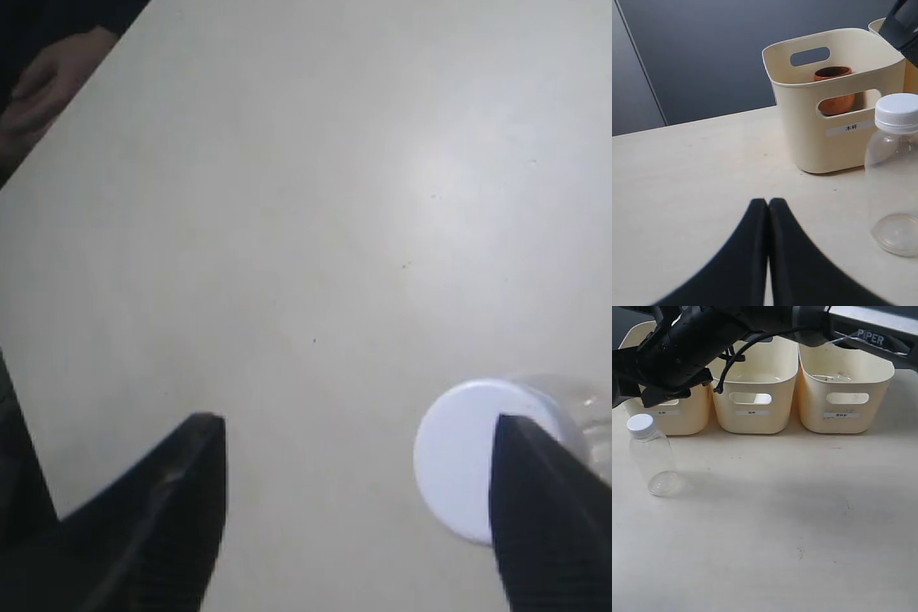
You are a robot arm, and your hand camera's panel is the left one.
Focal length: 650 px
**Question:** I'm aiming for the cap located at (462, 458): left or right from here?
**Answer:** right

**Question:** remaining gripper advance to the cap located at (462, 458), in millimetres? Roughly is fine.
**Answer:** 29

